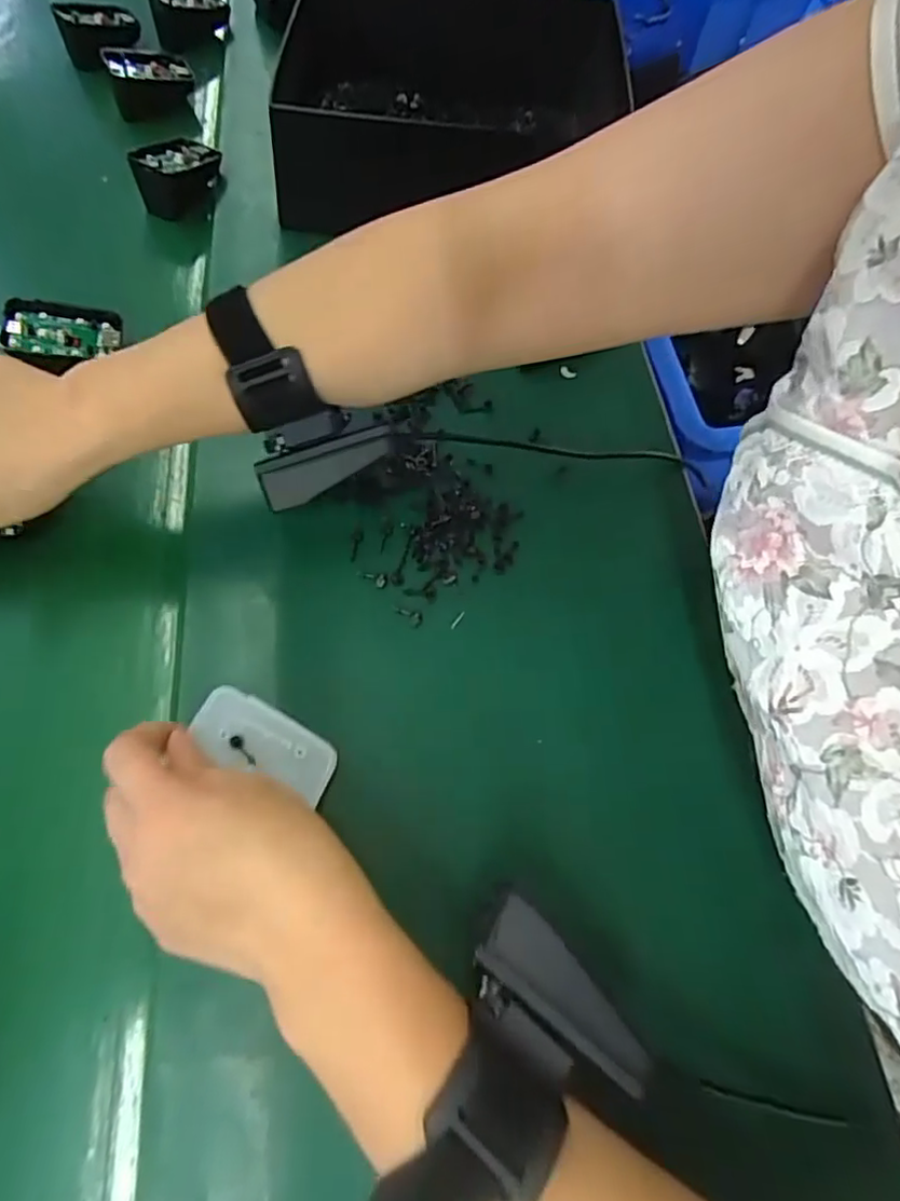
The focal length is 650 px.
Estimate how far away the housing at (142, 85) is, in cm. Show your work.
Edges: (109, 80), (195, 80)
True span ~ 7.5 cm
Span in pixels = 195 - 109 = 86 px
Distance from the camera = focal length * true span / span in pixels = 650 * 7.5 / 86 = 56.7 cm
